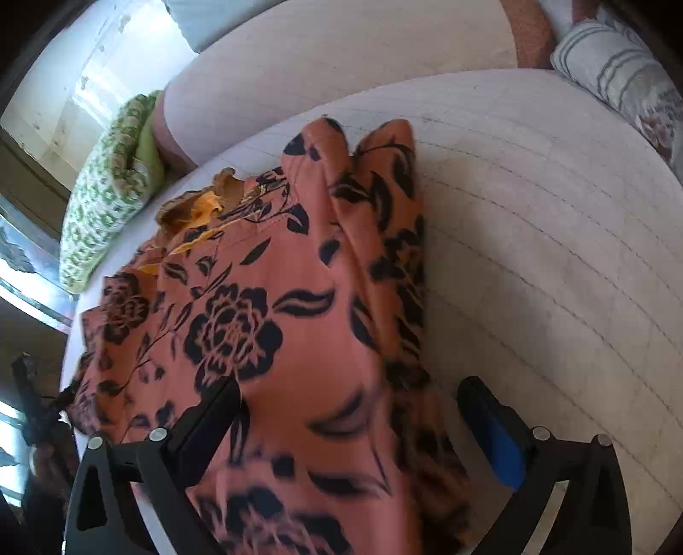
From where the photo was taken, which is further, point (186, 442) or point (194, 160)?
point (194, 160)

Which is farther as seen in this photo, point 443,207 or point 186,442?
point 443,207

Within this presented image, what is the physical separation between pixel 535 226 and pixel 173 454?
0.552 feet

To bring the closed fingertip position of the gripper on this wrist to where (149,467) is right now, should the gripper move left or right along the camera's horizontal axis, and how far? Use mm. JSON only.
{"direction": "left", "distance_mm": 52}

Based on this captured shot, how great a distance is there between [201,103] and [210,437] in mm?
523

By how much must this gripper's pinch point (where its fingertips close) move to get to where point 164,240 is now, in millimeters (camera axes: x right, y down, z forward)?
(-199, -102, 104)

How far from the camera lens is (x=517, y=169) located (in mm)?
115

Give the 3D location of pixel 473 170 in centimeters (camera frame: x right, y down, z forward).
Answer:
(7.5, -7.5, 12.7)

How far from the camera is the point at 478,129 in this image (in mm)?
142

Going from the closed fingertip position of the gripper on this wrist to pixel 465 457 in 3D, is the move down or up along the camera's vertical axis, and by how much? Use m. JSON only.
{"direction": "down", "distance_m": 0.020}

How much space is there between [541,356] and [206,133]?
55.9 centimetres

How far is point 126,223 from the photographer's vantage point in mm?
430

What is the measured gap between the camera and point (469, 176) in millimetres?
126

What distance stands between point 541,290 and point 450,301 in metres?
0.041

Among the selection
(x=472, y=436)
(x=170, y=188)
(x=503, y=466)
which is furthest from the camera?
(x=170, y=188)

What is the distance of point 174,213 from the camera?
232 millimetres

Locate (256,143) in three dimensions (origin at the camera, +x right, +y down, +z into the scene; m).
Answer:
(-0.116, -0.205, 0.285)

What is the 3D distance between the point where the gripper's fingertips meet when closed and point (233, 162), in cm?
30.2

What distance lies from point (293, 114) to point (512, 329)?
1.419 ft

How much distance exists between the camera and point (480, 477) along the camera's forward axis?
0.068 metres

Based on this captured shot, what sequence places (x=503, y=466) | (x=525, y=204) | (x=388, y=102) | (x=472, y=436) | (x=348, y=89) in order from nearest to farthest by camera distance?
(x=503, y=466)
(x=472, y=436)
(x=525, y=204)
(x=388, y=102)
(x=348, y=89)

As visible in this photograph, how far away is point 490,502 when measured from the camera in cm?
6.1

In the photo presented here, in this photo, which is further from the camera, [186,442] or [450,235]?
[450,235]

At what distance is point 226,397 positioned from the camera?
88 millimetres

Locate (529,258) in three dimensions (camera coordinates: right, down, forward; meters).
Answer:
(0.081, -0.018, 0.094)

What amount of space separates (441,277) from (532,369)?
2.17 inches

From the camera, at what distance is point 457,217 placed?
11.7 centimetres
